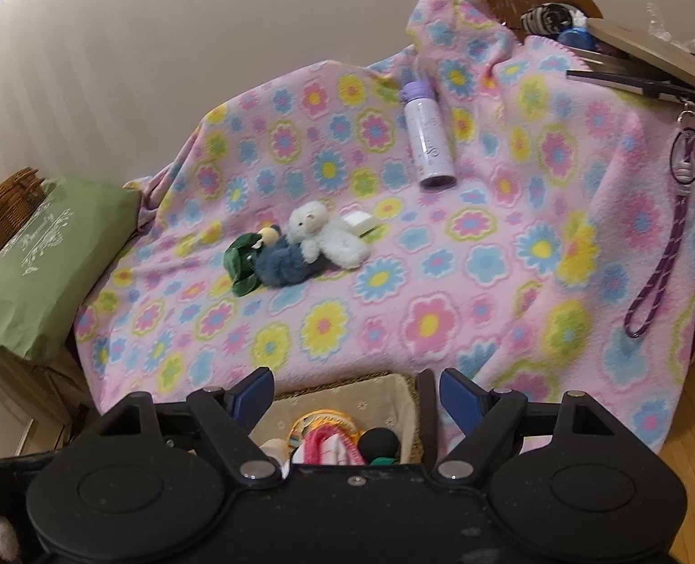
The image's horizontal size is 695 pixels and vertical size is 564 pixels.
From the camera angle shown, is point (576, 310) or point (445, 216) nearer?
point (576, 310)

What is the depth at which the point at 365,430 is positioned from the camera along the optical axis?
0.317 m

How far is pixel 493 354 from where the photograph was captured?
0.895 ft

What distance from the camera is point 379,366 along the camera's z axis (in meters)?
0.319

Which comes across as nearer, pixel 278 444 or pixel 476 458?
pixel 476 458

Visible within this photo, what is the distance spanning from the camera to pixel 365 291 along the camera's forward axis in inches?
14.86

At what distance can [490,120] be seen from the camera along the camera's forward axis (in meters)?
0.431

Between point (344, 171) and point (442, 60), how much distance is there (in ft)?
0.858

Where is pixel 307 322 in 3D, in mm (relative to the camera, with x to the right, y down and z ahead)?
(-44, 44, 368)

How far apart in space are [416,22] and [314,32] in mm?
197

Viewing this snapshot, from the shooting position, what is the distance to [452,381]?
0.379 feet

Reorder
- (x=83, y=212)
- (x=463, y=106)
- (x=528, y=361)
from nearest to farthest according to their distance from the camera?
1. (x=528, y=361)
2. (x=463, y=106)
3. (x=83, y=212)

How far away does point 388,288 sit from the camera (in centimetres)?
37.0

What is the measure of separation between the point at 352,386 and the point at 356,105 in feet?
1.531

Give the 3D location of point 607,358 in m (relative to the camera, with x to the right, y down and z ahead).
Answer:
(0.222, 0.064, 0.221)

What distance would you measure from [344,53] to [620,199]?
55.0cm

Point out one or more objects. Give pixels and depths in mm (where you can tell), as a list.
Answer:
- lined wicker basket [395, 399]: 307 mm
- green cushion [47, 263]
- lilac bottle [428, 137]: 497 mm
- rolled pink-and-white towel [328, 447]: 246 mm
- small white block [359, 221]: 480 mm
- small white plush bear [325, 234]: 425 mm

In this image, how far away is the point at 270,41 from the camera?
1.714 feet
